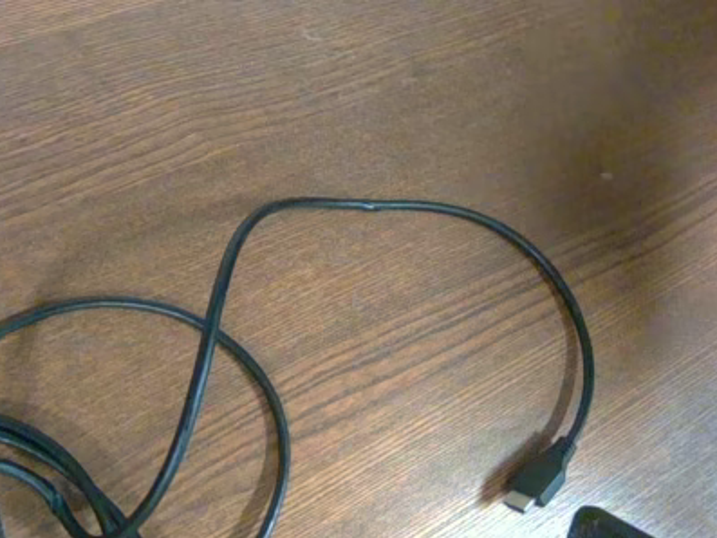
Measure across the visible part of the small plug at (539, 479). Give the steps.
Real span ≈ 4.8 cm
Edge pixels: (512, 507), (573, 446)
Span in pixels = √((573 − 512)² + (507 − 446)²) = 86 px
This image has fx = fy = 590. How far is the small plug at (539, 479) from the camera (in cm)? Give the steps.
Distance from the camera = focal length × real span / span in pixels = 590 × 4.8 / 86 = 32.9 cm
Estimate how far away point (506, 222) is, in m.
0.360
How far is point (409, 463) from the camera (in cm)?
30.3
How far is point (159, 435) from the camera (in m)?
0.280
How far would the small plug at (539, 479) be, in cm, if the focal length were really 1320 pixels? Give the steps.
Distance from the camera = focal length × real span / span in pixels = 1320 × 4.8 / 86 = 73.7 cm
